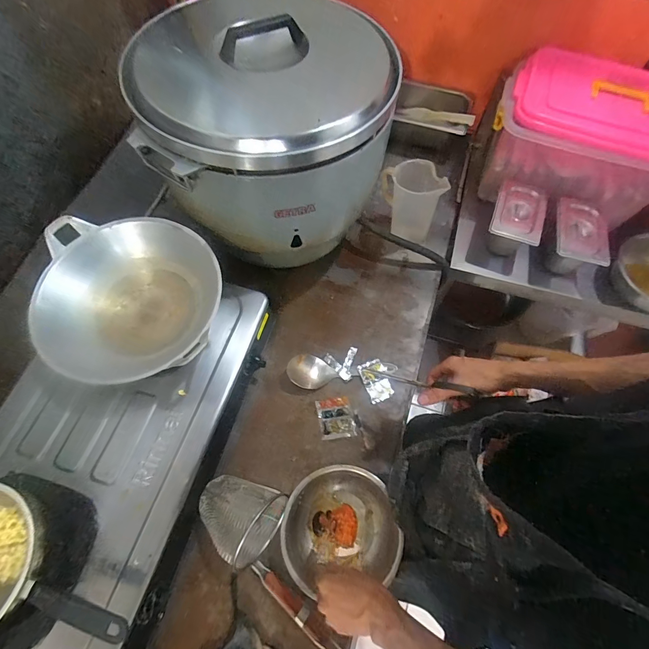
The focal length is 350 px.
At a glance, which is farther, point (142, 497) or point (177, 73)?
point (177, 73)

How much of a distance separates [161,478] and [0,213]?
674mm

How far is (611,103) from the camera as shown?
781mm

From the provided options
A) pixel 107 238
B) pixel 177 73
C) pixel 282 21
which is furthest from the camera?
pixel 177 73

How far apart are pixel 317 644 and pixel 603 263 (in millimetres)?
937

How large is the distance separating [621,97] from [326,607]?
3.789ft

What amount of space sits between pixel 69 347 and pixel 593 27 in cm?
126.0

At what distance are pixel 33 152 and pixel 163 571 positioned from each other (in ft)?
2.97

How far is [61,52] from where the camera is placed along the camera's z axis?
0.78 meters

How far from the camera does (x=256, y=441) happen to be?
2.403 ft

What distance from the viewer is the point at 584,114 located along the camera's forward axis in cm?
76.1

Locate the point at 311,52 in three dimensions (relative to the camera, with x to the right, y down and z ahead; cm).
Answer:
(-2.6, -55.8, 71.6)

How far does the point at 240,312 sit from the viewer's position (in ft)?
2.43

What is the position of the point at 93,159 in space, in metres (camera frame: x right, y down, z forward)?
(-0.597, -0.426, 0.901)

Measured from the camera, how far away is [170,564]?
0.60 m

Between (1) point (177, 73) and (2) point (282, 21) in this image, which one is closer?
(2) point (282, 21)

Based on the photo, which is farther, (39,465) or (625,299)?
(625,299)

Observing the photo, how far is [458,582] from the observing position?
402mm

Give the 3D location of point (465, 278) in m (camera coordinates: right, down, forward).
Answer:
(0.367, -0.120, 0.909)

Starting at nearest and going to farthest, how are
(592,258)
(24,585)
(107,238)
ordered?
(24,585) → (107,238) → (592,258)

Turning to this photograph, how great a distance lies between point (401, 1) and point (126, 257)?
861 millimetres

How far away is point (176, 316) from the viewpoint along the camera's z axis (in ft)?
2.23

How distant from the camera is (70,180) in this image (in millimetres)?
867
